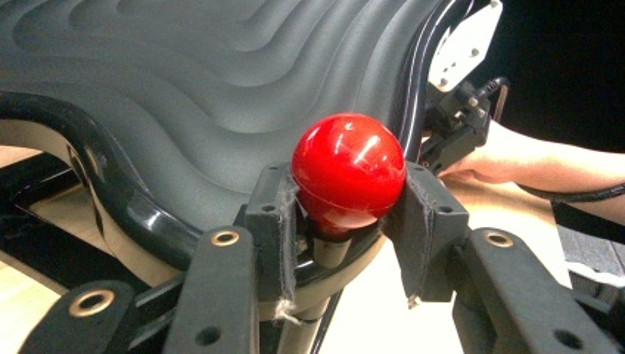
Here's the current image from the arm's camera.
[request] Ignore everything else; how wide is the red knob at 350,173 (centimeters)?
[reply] around 3.0 cm
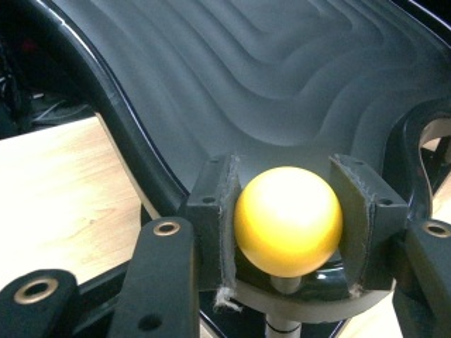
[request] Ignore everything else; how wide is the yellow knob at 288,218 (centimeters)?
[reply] around 3.1 cm
